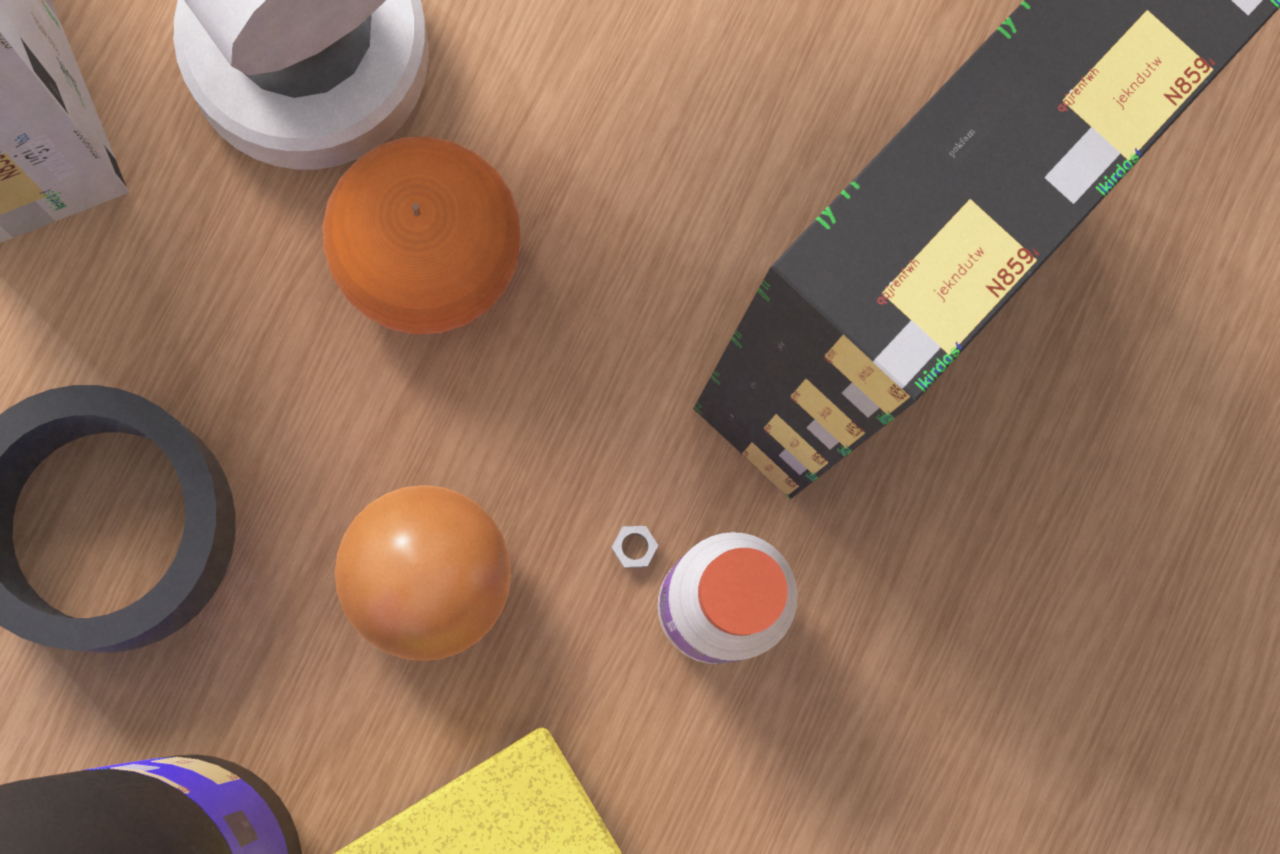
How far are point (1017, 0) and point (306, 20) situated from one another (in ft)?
1.06

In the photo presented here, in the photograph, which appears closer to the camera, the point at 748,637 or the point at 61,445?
the point at 748,637

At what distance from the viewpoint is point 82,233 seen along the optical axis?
0.79m

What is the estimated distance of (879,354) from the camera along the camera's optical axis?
0.53 m

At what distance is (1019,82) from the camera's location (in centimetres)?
53.9

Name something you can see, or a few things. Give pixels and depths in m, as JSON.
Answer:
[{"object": "box", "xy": [958, 219], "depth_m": 0.533}]

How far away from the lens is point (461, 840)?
0.72 metres

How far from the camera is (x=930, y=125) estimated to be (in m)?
0.54

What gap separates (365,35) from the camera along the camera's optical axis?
752mm

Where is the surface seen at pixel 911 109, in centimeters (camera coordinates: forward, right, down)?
(81.1, 11.3, -13.3)

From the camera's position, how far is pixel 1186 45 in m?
0.54

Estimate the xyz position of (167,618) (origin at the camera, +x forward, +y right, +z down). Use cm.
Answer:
(72.3, -17.6, 7.1)

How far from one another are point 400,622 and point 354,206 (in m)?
0.16

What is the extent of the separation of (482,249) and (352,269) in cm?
5.0

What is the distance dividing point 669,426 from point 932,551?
0.12m

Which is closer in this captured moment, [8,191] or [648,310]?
[8,191]

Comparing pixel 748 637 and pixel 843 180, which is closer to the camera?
pixel 748 637

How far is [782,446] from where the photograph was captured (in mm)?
711
